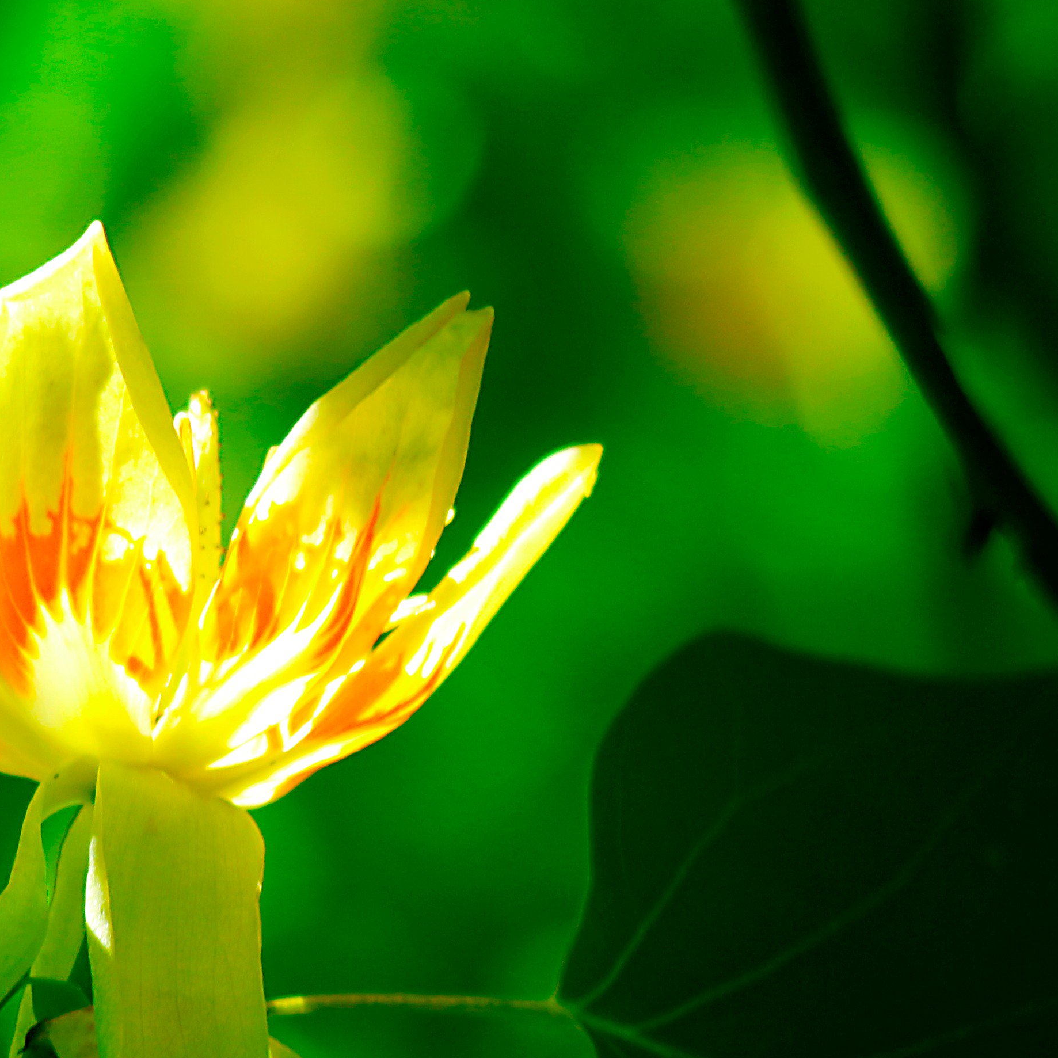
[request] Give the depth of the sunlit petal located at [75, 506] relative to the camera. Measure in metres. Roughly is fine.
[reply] approx. 0.18 m
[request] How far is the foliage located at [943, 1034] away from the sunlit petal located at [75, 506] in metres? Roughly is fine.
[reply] approx. 0.09 m
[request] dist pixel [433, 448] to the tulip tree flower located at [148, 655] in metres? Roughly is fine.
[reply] approx. 0.03 m
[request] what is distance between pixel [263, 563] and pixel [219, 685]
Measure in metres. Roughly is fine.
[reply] approx. 0.01 m
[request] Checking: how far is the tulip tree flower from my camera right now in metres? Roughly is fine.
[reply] approx. 0.18 m
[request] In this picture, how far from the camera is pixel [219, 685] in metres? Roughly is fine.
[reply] approx. 0.19 m
